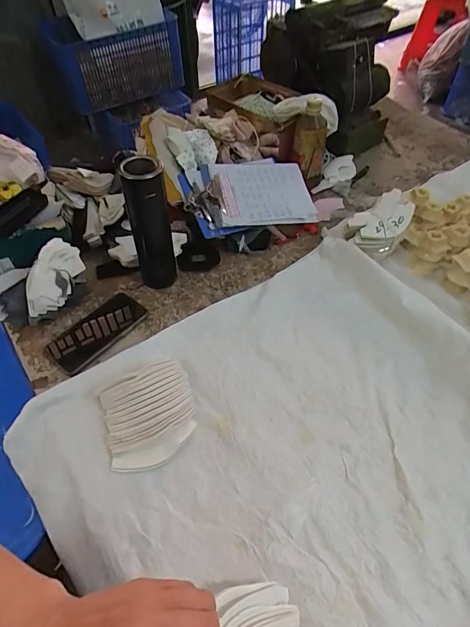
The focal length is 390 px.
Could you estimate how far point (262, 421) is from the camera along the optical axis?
54.9cm

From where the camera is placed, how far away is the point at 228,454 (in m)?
0.520

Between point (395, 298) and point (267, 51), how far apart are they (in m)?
0.746

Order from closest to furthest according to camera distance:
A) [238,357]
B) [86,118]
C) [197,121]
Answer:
1. [238,357]
2. [197,121]
3. [86,118]

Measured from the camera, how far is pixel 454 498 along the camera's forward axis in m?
0.482

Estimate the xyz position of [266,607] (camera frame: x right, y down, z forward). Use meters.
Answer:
(0.033, 0.302, 0.398)

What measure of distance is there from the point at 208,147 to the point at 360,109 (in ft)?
1.381

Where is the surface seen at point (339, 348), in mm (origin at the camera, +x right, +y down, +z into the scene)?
(168, 56, 621)

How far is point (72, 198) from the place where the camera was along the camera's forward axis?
767 mm

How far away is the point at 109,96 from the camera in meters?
2.011

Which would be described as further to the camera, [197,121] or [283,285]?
[197,121]

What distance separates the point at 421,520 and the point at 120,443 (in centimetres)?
38.8

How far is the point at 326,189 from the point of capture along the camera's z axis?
90.5 cm

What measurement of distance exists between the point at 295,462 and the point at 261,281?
0.335m

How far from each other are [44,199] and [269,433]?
22.16 inches

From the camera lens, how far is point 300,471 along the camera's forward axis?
505 mm

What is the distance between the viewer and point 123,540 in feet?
1.490

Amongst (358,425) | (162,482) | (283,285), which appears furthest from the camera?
(283,285)

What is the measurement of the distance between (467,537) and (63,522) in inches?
19.45

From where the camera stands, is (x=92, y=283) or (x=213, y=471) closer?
(x=213, y=471)

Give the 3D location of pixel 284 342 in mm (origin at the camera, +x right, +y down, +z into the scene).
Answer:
(80, 47, 624)

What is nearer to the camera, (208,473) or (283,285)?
(208,473)

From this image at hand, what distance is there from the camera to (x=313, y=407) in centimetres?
56.4
